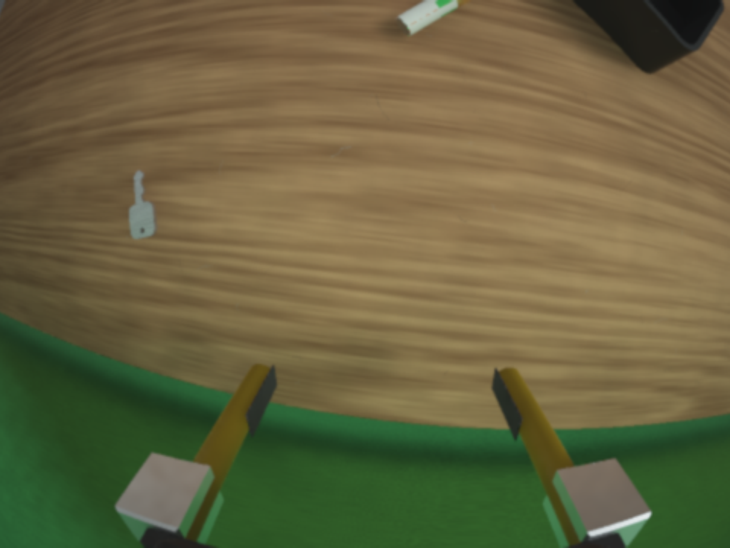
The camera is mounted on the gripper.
<question>Let me know the depth of the key seen at (142, 212).</question>
<answer>approx. 8.4 inches</answer>
<question>Depth of the battery seen at (426, 14) from the viewer?</question>
<answer>approx. 6.6 inches</answer>
<question>The surface at (508, 440) vs the surface at (253, 461), which is nearer the lens?</question>
<answer>the surface at (253, 461)</answer>
